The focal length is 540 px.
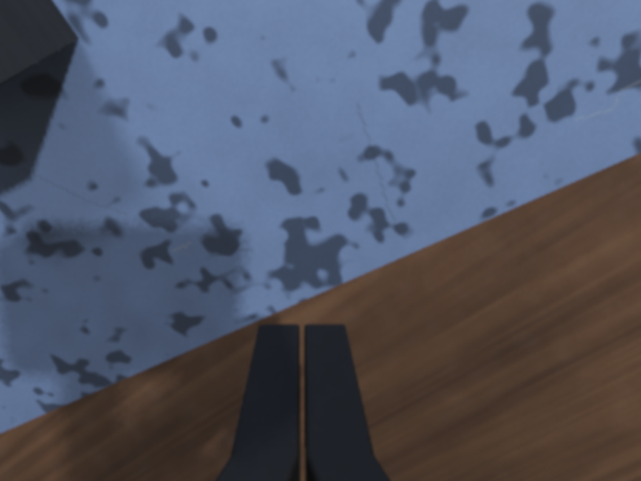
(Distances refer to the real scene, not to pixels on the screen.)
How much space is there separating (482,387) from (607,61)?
0.091 metres

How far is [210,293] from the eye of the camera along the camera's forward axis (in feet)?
0.445

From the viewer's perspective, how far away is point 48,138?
0.113m

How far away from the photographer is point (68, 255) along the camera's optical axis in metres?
0.129

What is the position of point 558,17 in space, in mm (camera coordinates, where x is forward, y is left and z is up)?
(102, -44, 42)

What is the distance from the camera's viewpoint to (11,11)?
8.6 centimetres

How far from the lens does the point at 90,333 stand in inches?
5.60

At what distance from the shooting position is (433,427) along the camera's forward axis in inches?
6.44

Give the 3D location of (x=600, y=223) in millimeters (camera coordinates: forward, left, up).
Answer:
(127, -64, 4)

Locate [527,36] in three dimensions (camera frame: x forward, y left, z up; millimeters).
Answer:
(104, -39, 39)

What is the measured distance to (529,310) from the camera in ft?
0.459

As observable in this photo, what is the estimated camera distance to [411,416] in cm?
16.1

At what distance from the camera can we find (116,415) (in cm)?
16.0
